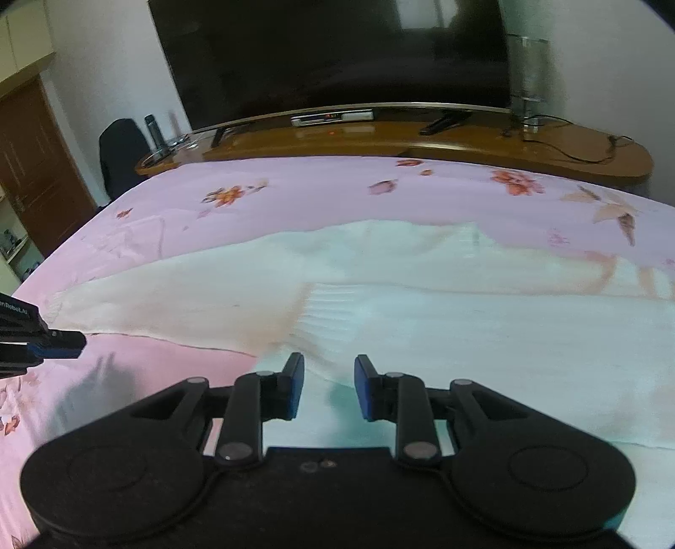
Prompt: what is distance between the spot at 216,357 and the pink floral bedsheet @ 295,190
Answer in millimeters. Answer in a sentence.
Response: From the spot at 216,357 to the pink floral bedsheet @ 295,190 it is 254 mm.

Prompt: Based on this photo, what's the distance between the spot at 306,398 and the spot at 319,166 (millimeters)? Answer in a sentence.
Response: A straight line from the spot at 306,398 to the spot at 319,166 would be 354 mm long.

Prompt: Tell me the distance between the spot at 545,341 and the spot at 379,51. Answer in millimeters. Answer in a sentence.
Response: Between the spot at 545,341 and the spot at 379,51, the distance is 814 mm.

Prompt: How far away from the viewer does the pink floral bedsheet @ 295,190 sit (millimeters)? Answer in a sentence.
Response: In camera coordinates, the pink floral bedsheet @ 295,190 has a depth of 396 mm.

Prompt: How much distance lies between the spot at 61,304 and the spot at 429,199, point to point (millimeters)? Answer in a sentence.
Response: Measured in 3D, the distance from the spot at 61,304 to the spot at 429,199 is 514 mm.

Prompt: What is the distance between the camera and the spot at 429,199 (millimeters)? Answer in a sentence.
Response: The distance between the lens and the spot at 429,199 is 321 mm.

